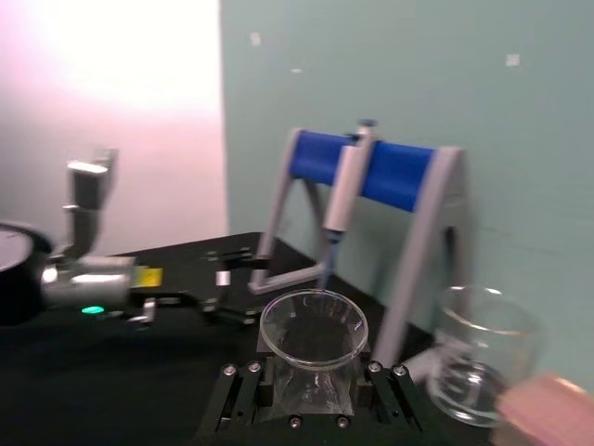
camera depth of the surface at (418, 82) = 19 inches
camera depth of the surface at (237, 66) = 37 inches
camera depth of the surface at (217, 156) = 43 inches
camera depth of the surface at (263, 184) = 36 inches
